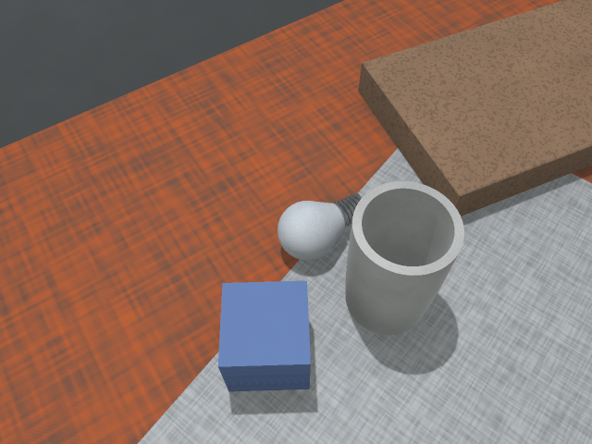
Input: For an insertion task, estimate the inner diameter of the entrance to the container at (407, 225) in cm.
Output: 4
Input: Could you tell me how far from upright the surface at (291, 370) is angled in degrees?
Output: 0
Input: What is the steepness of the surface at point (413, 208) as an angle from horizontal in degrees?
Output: 90
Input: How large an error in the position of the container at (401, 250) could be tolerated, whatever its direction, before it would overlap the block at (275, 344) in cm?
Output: 2
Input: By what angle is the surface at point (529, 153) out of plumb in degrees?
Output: 90
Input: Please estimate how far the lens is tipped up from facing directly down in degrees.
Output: 33
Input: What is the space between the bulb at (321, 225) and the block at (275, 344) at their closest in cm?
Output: 3
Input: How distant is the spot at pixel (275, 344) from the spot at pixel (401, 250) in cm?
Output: 10
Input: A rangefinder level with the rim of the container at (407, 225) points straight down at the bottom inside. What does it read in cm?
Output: 8
